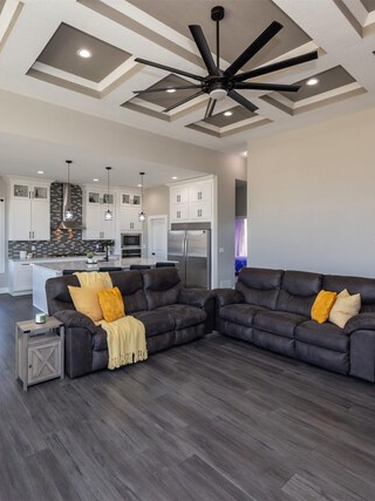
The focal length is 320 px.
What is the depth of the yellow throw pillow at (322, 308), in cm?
392.2
